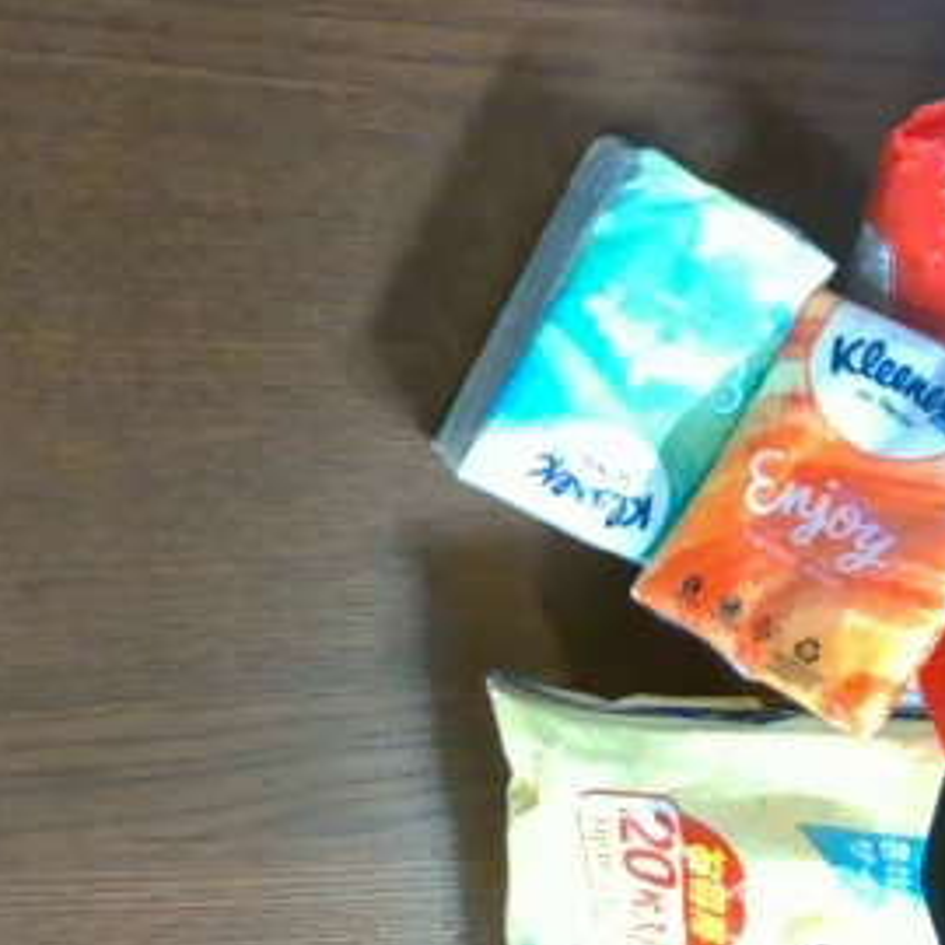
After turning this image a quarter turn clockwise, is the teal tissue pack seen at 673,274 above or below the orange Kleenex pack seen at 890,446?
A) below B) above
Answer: B)
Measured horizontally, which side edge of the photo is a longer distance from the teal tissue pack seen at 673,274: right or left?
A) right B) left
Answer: B)
